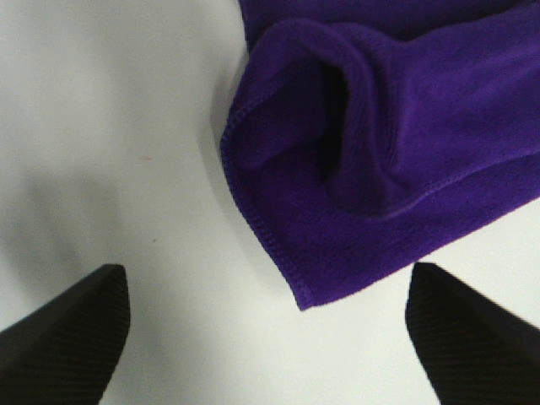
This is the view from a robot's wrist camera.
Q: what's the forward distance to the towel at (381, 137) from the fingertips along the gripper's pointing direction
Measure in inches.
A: 2.3
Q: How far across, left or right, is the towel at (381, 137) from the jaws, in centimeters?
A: 4.6 right
